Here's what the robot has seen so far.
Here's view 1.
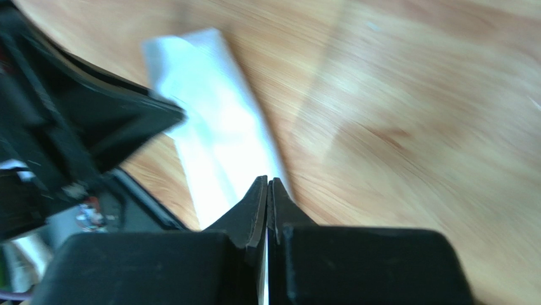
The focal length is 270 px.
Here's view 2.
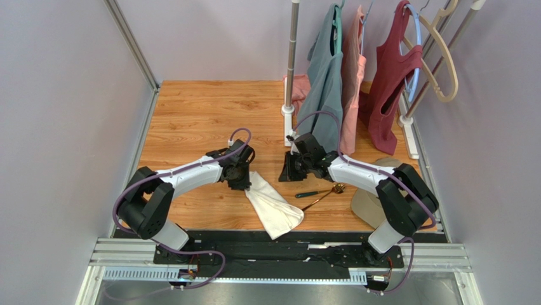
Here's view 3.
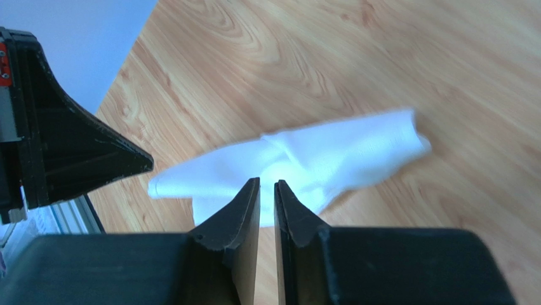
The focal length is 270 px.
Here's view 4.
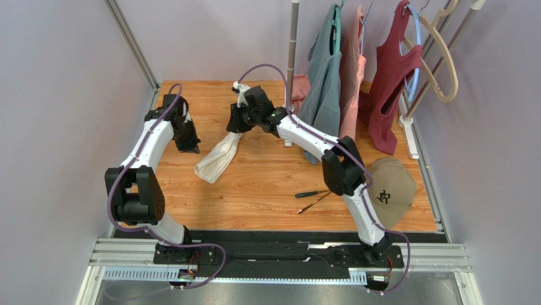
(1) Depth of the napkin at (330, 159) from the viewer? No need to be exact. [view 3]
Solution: approximately 206 mm
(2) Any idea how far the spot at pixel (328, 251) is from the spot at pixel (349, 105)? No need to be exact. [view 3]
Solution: approximately 246 mm
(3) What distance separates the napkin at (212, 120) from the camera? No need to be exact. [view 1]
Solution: approximately 216 mm
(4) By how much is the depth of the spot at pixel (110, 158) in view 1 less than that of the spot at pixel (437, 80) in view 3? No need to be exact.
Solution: 40 mm
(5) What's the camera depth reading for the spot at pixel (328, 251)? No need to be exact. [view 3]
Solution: approximately 33 mm
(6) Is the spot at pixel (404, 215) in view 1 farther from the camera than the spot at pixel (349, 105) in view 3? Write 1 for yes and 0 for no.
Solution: 0
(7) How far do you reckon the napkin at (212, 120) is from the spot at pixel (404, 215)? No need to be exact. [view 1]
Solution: approximately 150 mm
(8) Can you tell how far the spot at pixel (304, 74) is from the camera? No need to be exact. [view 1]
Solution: approximately 175 mm
